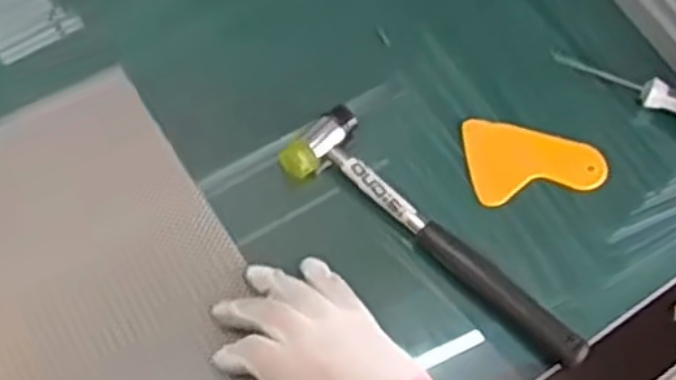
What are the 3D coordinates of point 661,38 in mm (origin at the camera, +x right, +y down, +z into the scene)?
(258, -121, 683)

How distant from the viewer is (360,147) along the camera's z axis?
122.8cm

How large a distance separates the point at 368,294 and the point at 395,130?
0.768 feet

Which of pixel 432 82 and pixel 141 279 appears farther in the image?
pixel 432 82

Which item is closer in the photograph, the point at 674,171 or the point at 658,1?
the point at 658,1

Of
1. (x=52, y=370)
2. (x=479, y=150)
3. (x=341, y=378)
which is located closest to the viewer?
(x=341, y=378)

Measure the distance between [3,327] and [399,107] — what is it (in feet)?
2.02

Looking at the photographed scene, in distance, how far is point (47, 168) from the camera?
738 mm

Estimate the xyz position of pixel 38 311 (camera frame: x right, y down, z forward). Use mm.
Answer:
(-257, 104, 744)

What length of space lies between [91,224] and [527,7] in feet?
1.49

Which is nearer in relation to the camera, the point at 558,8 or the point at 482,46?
the point at 558,8

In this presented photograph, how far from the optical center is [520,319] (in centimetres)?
56.6

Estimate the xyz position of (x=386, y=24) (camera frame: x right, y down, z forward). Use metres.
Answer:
(0.055, -0.188, 0.975)

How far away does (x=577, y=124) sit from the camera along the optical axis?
85.7cm

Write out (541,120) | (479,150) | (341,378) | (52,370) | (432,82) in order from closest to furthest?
(341,378) < (479,150) < (52,370) < (541,120) < (432,82)

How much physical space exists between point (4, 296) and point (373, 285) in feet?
1.92

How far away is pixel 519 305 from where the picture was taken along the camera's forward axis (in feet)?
1.85

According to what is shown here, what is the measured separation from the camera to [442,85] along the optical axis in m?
0.98

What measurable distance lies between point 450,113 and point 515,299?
0.46m

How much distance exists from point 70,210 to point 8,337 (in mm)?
118

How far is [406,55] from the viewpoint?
0.99 m

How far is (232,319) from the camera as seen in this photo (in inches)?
21.48

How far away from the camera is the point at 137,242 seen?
76.7cm
